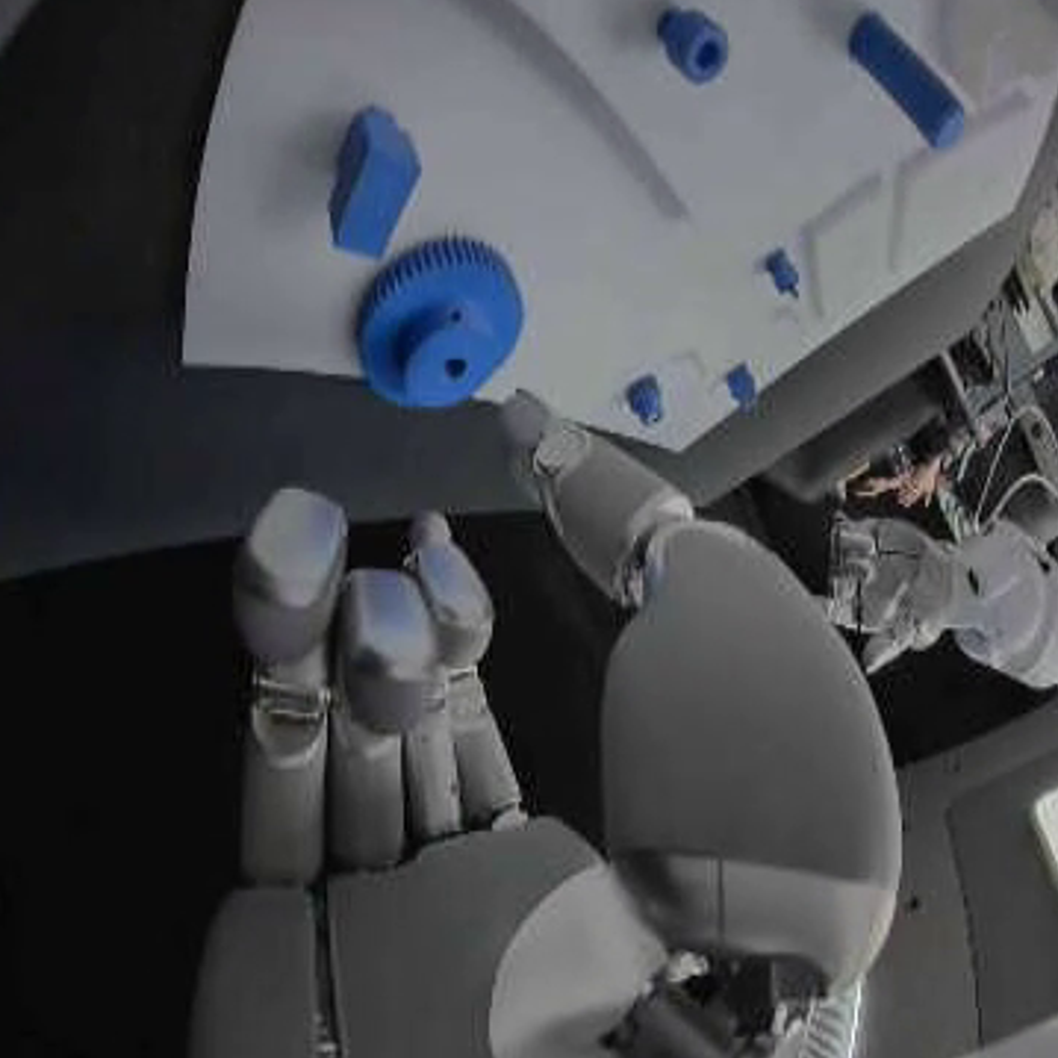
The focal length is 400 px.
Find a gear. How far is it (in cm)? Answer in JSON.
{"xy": [443, 322], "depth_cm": 11.8}
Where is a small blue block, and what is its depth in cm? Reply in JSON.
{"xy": [372, 178], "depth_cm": 6.0}
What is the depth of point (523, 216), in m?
0.109
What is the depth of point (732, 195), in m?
0.117
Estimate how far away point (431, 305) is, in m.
0.117
